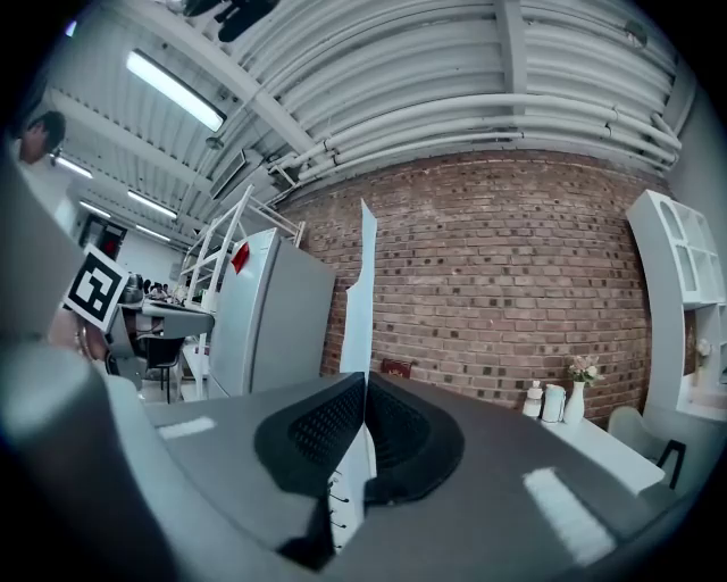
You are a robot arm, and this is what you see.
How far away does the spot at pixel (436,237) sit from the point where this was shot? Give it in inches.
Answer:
39.0in
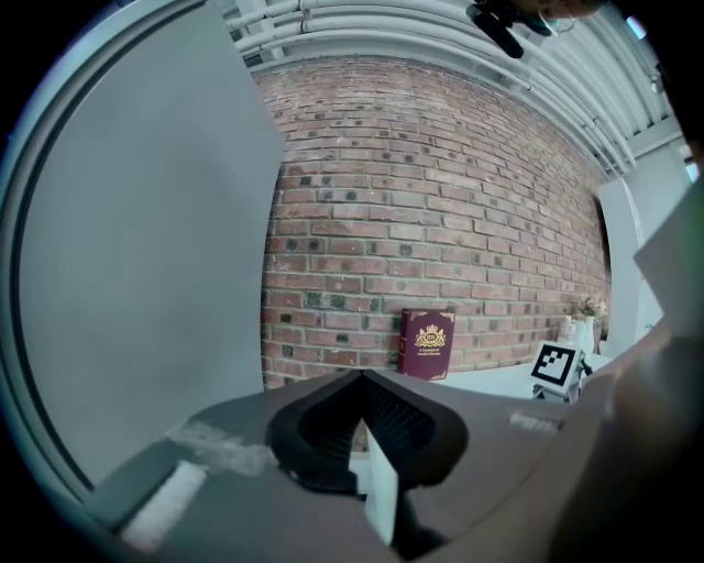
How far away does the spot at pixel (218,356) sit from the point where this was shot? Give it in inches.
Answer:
10.3in
